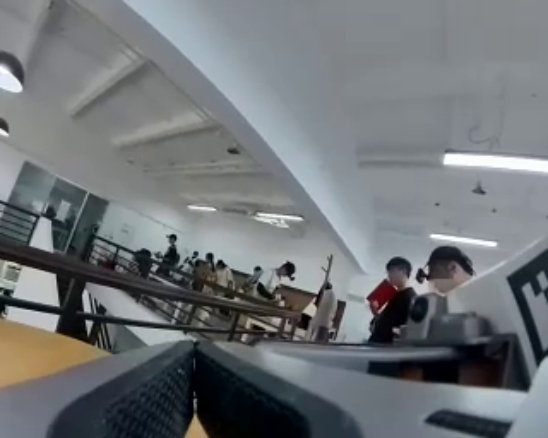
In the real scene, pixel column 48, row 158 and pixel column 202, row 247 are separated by 13 feet, point to point.
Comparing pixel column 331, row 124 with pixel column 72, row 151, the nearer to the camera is pixel column 331, row 124.
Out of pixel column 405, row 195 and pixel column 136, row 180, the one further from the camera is pixel column 136, row 180.
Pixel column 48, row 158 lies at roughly 13 feet from the camera.
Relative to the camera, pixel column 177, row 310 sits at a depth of 13 feet.
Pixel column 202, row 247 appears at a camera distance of 19 feet.
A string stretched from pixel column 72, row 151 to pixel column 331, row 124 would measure 17 feet.
